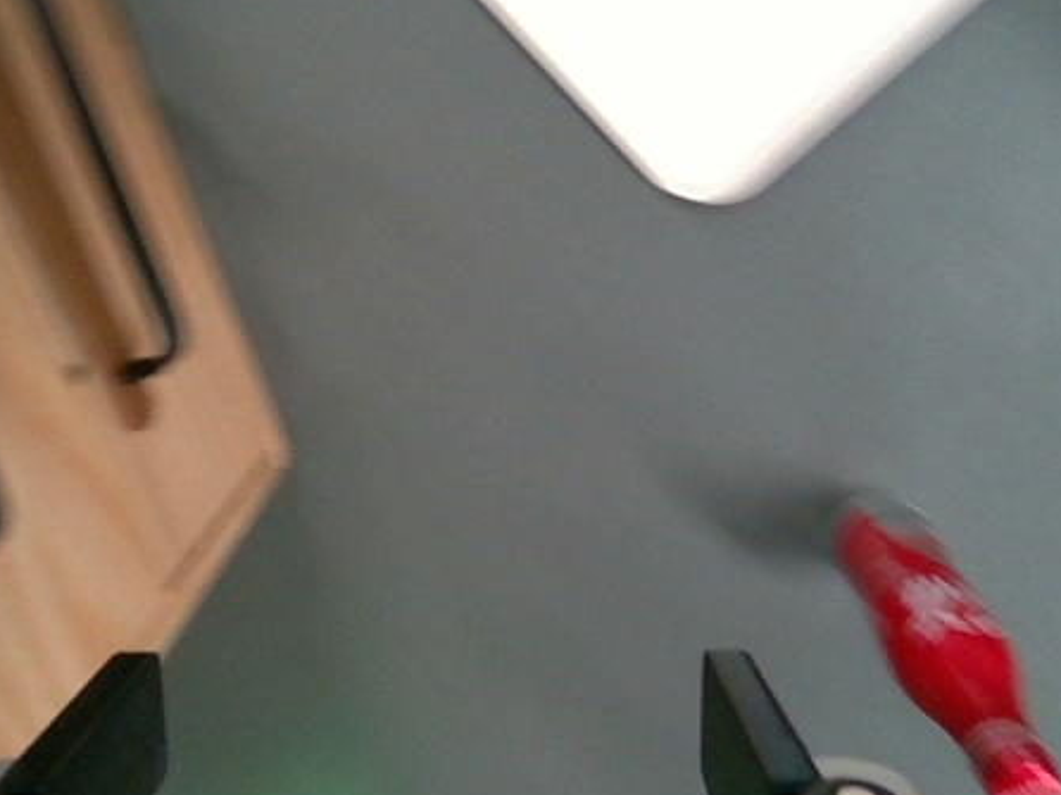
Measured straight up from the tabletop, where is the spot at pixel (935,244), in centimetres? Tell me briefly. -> The spot at pixel (935,244) is 0.0 centimeters above the tabletop.
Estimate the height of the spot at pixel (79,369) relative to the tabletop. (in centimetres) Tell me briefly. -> Relative to the tabletop, the height of the spot at pixel (79,369) is 16.3 centimeters.
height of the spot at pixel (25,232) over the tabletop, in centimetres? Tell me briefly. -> Measured up from the tabletop, the spot at pixel (25,232) is at 15.9 centimeters.
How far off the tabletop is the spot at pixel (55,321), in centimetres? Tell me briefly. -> The spot at pixel (55,321) is 16.5 centimeters above the tabletop.
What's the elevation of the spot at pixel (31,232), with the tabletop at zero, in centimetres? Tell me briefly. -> Relative to the tabletop, the height of the spot at pixel (31,232) is 15.6 centimeters.
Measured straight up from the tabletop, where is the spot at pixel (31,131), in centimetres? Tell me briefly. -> Measured up from the tabletop, the spot at pixel (31,131) is at 13.0 centimeters.
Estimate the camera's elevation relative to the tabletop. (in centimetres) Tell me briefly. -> The camera is 47.8 centimeters above the tabletop.
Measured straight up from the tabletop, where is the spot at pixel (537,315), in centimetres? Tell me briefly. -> The spot at pixel (537,315) is 0.0 centimeters above the tabletop.
